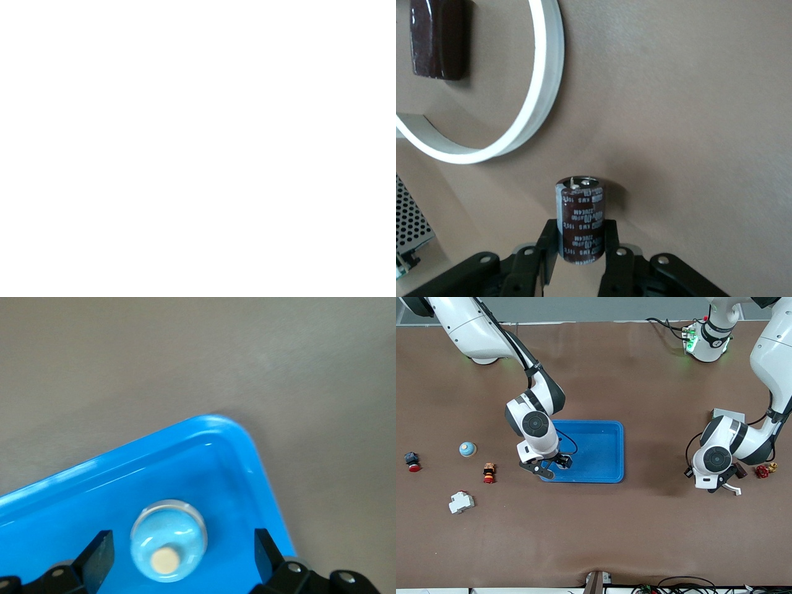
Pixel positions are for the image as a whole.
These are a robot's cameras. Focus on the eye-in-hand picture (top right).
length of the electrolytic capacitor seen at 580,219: 2.0 inches
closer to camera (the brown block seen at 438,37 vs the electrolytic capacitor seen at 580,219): the electrolytic capacitor
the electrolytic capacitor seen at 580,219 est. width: 1.1 inches
